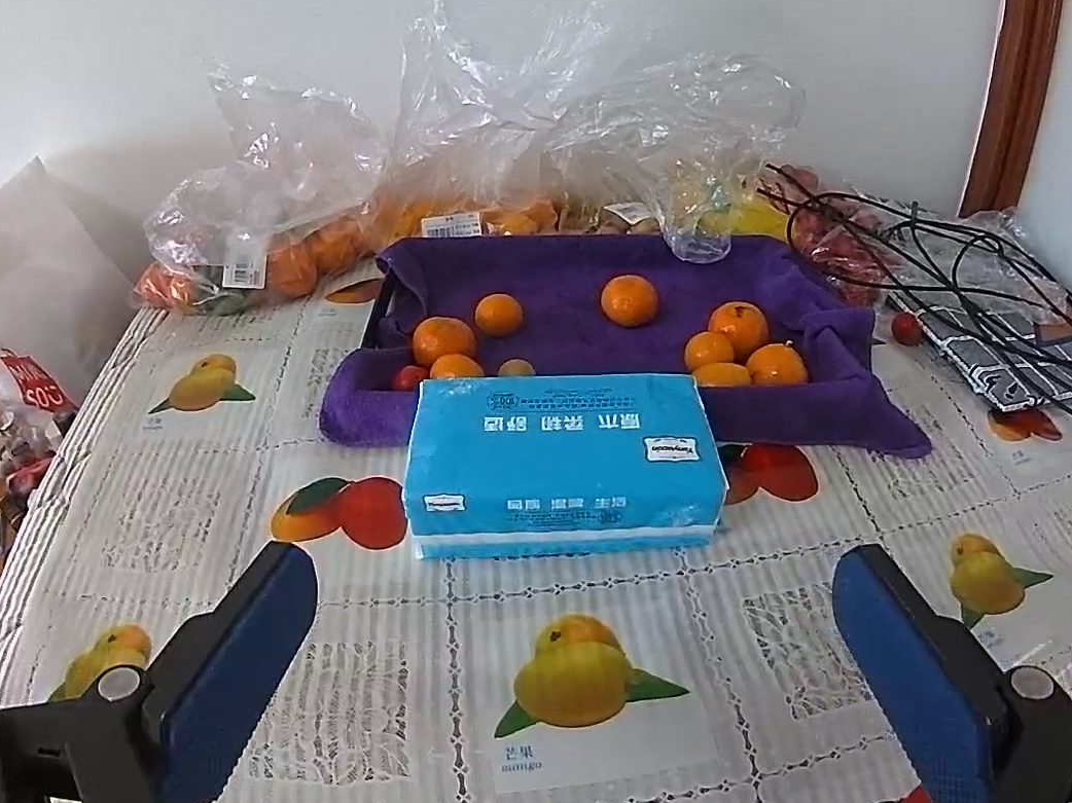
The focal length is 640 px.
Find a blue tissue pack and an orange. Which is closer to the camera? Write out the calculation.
Blue tissue pack: pixel (531, 465), depth ≈ 29.5 cm
Orange: pixel (628, 298), depth ≈ 46.6 cm
Depths: 29.5 < 46.6
Closer to the camera: blue tissue pack
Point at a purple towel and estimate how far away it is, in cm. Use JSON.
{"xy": [560, 275], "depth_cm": 53.3}
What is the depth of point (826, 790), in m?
0.214
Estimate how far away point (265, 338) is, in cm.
46.1
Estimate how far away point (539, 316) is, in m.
0.488
